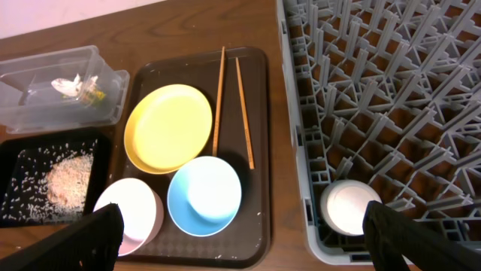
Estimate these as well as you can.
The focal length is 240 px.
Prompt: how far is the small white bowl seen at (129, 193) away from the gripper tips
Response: 390 mm

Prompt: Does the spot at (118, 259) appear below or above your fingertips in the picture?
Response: below

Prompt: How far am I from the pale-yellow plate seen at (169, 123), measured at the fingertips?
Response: 420 mm

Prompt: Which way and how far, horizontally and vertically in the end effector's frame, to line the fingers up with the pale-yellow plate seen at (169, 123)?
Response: 140 mm left and 112 mm down

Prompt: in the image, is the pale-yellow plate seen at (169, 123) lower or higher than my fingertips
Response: higher

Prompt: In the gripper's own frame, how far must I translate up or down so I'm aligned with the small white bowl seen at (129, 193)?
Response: 201 mm down

